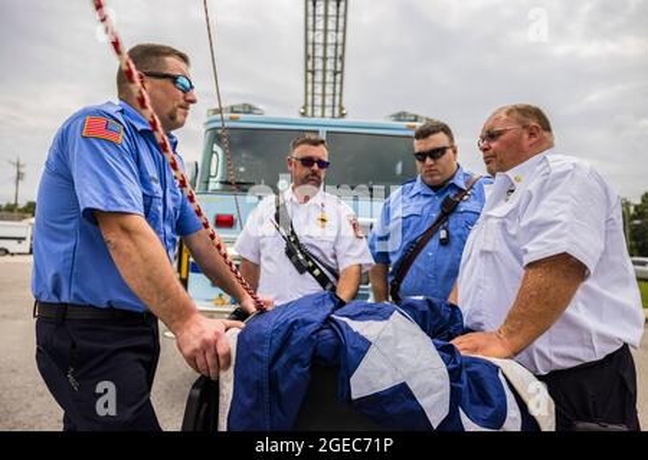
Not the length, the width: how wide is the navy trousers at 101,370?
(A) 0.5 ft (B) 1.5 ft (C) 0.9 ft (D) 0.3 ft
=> (B) 1.5 ft
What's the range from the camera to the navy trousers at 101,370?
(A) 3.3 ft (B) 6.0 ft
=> (B) 6.0 ft
